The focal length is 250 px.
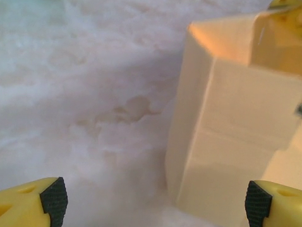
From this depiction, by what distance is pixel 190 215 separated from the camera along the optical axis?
0.187 meters

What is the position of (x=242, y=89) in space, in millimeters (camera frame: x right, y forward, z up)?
(38, 103, 10)

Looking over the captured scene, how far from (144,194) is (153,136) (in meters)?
0.053

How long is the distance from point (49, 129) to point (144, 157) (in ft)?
0.258

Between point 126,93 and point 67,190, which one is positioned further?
point 126,93

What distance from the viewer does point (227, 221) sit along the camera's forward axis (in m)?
0.147

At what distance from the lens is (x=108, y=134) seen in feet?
0.688

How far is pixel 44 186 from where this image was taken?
83mm

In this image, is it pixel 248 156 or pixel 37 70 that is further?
pixel 37 70

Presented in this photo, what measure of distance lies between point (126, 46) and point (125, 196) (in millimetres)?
178

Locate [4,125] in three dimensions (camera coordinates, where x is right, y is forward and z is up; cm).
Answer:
(-11.0, 18.8, -0.9)

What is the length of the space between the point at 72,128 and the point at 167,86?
113 millimetres

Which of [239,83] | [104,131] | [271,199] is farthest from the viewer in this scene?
[104,131]

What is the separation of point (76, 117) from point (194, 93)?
12.3 centimetres

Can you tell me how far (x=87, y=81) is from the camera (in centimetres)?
24.0

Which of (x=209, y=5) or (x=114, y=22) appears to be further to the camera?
(x=209, y=5)

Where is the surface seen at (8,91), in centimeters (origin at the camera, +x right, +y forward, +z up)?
(-11.9, 20.7, 1.8)

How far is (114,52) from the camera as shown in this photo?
28.0 centimetres

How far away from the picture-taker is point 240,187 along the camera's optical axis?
0.132 m

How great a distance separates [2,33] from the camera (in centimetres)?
24.6

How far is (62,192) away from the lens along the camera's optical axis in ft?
0.308

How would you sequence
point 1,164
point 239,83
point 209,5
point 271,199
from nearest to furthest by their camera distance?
1. point 271,199
2. point 239,83
3. point 1,164
4. point 209,5

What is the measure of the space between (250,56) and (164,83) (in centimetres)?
15.2
